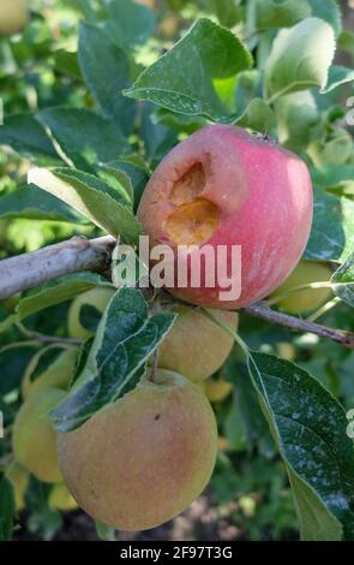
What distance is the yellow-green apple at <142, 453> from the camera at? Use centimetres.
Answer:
48.9cm.
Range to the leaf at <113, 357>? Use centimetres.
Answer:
42.2cm.
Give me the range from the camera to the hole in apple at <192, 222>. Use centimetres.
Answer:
47.4cm.
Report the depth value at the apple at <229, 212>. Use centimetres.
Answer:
45.3cm.
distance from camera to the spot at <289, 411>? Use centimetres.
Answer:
48.4cm.
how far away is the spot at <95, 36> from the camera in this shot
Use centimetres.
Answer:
66.0cm.
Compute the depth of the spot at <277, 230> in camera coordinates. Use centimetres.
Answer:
46.0cm.
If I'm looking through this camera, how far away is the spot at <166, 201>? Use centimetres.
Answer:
46.7cm.
